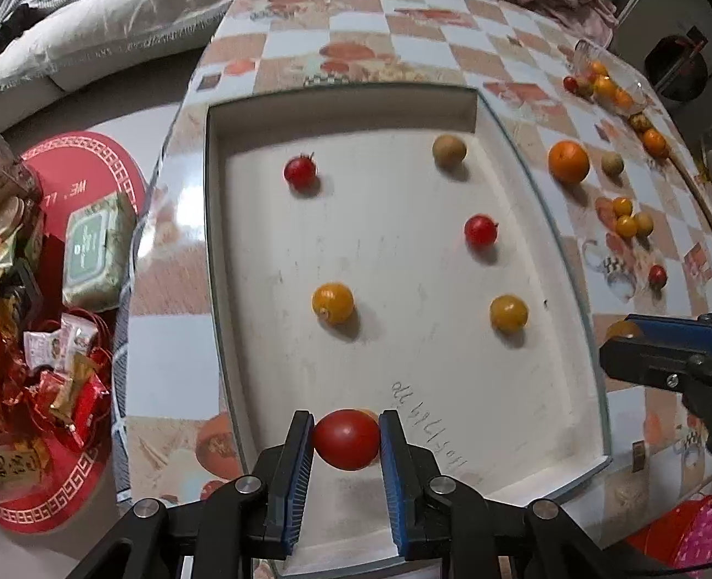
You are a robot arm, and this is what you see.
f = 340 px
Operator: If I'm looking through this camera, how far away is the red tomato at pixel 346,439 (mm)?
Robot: 104mm
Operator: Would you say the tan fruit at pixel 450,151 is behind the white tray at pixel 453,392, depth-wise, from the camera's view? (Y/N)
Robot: Y
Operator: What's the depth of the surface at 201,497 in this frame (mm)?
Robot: 152mm
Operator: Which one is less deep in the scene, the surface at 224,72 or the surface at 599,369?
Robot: The surface at 599,369
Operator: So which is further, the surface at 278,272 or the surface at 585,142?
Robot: The surface at 585,142
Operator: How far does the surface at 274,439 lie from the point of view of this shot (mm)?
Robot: 165mm
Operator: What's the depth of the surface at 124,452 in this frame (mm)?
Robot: 155mm
